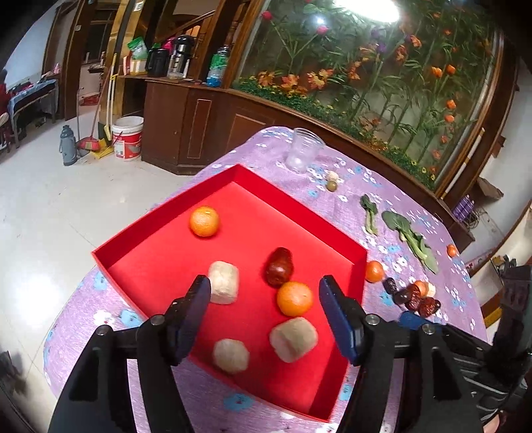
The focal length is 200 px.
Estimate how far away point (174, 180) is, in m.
1.47
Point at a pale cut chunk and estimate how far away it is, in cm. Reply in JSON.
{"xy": [292, 338], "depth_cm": 14.7}
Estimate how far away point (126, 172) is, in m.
1.34
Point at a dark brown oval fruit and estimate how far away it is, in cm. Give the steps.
Position in the image: (279, 266)
Edges: (264, 267), (293, 267)
Size in the image = 293 - 264 = 29 px
Real size: about 3.0 cm
Distance = focal length * real size / size in the image = 200 * 3.0 / 29 = 20.7 cm
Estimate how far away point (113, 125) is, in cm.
124.4
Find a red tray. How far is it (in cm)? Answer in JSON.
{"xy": [152, 262], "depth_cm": 17.5}
